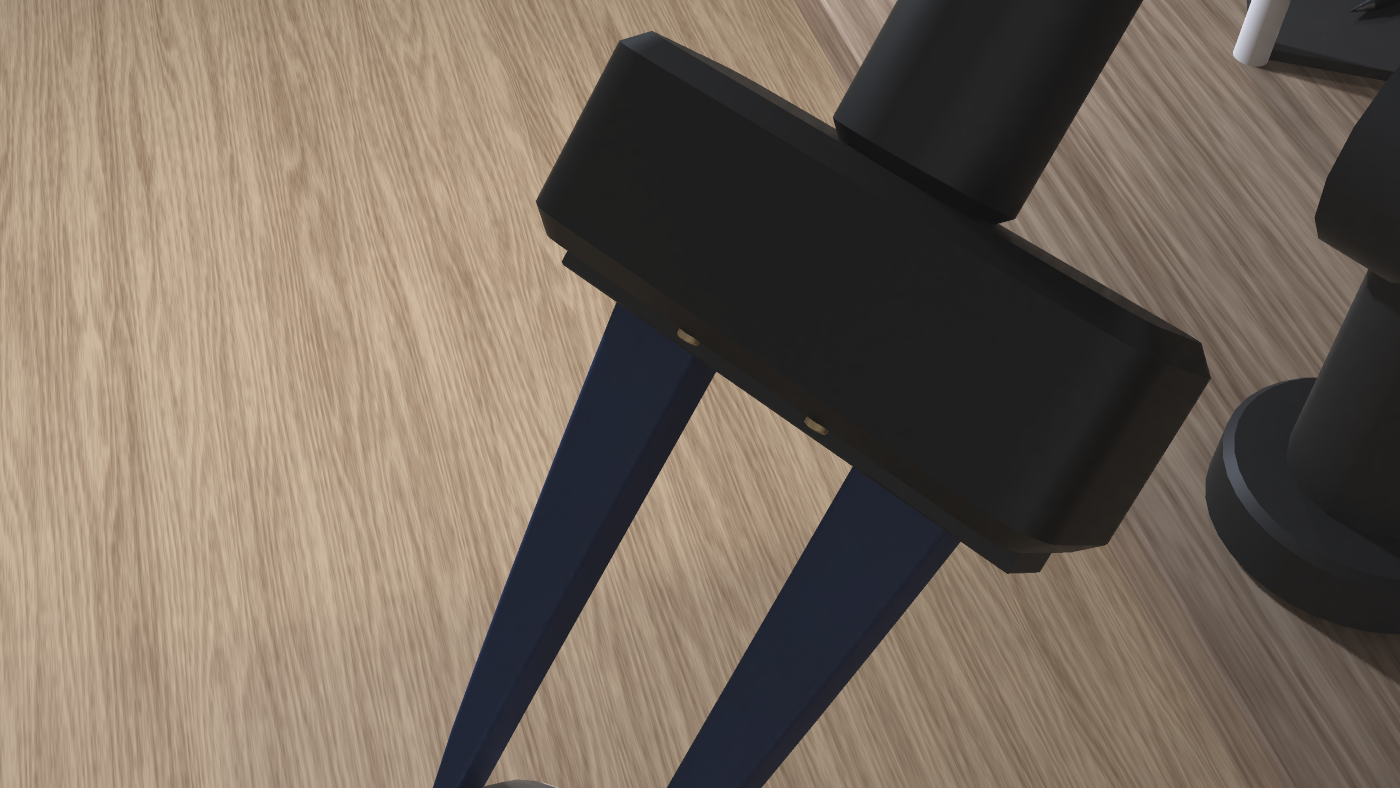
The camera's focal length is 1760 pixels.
camera-to-spot at (1325,33) distance - 1.098 meters
camera range to the spot at (773,554) - 1.672 meters
sensor-to-spot at (1399,517) distance - 0.747 meters
